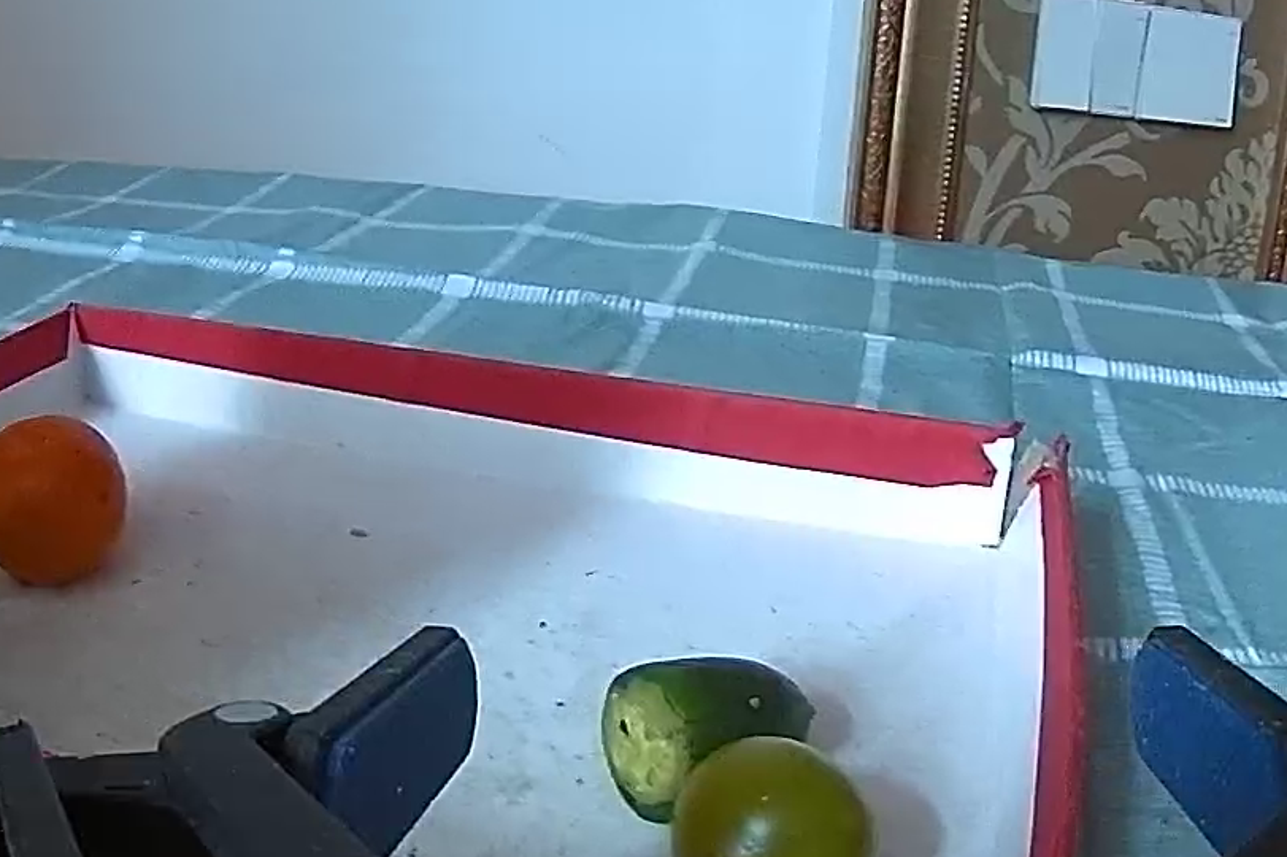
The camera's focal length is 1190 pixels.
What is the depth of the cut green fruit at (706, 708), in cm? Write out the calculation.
Actual size ≈ 3.7 cm
Opposite edges: (610, 769), (772, 668)
Size in the image = sqrt((772 - 610)^2 + (769 - 668)^2) = 191 px
Depth = focal length * actual size / size in the image = 1190 * 3.7 / 191 = 23.1 cm
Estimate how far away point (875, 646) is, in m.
0.277
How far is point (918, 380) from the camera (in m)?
0.452
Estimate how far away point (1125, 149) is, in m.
0.886
